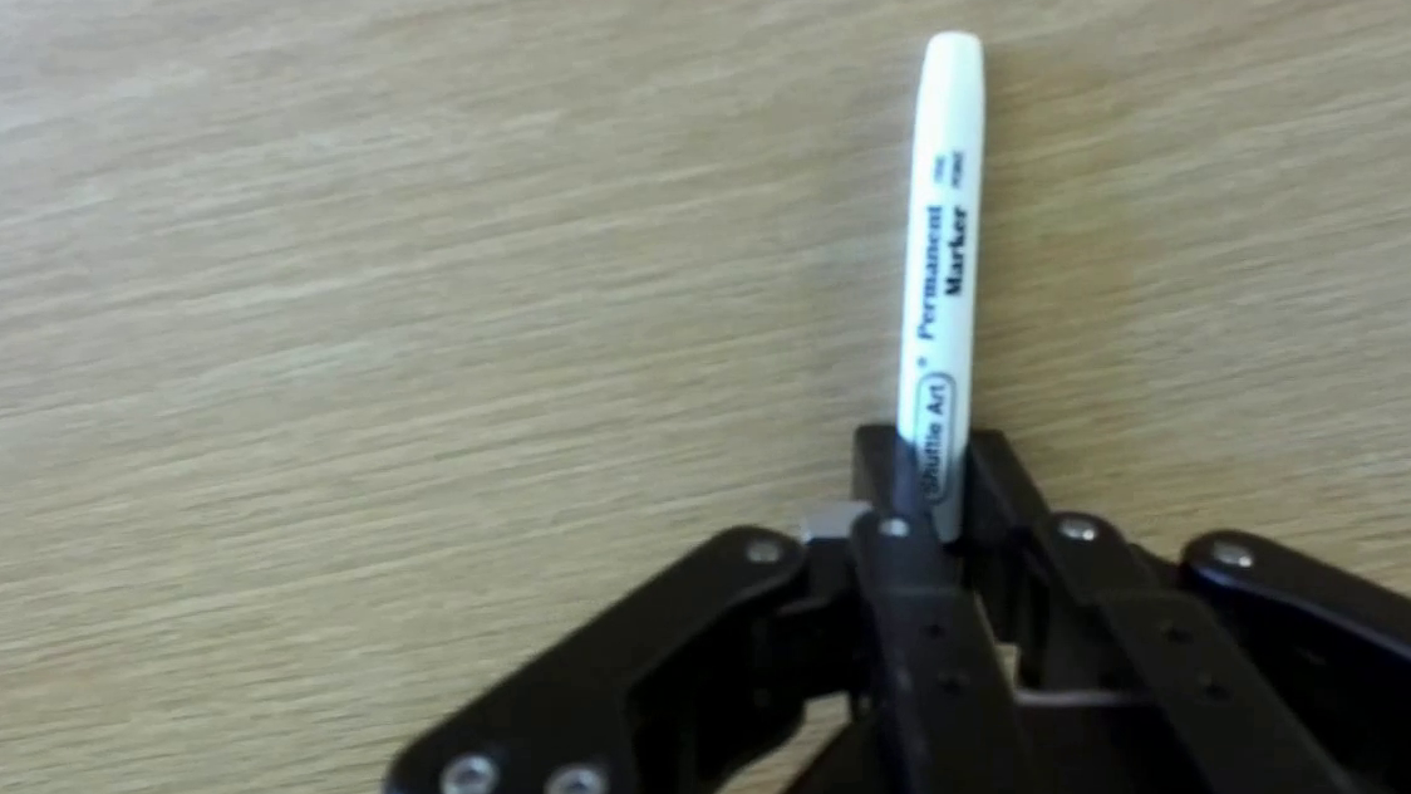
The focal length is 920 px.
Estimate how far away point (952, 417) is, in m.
0.155
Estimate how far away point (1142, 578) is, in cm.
11.4
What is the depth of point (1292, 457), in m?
0.170
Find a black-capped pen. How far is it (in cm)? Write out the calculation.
Location: (943, 263)
Edge pixels: (905, 284), (976, 287)
Span in the image = √((976 - 905)² + (287 - 284)²) = 71 px
Actual span ≈ 1.2 cm
Distance from the camera = focal length · actual span / span in the image = 920 · 1.2 / 71 = 15.5 cm
